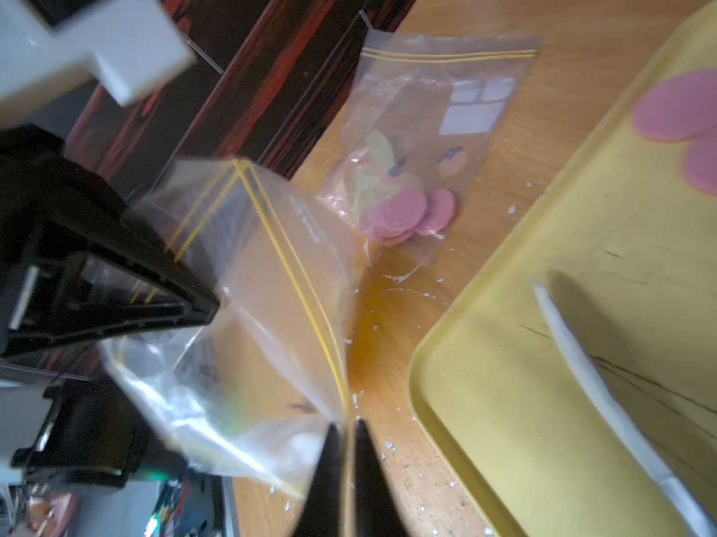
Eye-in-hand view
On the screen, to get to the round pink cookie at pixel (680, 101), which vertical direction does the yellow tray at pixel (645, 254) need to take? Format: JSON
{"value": "up"}
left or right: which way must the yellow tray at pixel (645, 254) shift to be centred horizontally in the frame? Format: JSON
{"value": "left"}
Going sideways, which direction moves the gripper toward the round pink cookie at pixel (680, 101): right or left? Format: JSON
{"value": "right"}
